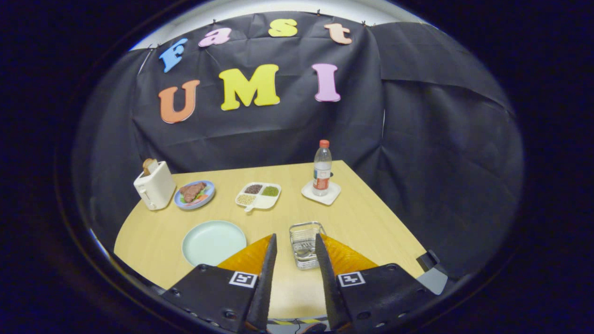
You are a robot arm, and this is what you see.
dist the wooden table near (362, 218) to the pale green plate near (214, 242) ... 446 millimeters
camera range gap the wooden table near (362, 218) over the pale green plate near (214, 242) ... 87 millimeters
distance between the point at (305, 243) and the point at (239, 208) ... 279 millimeters
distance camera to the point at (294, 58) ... 695 millimeters
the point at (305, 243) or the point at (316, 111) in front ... The point at (305, 243)
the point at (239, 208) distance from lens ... 489 millimeters
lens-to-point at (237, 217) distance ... 442 millimeters
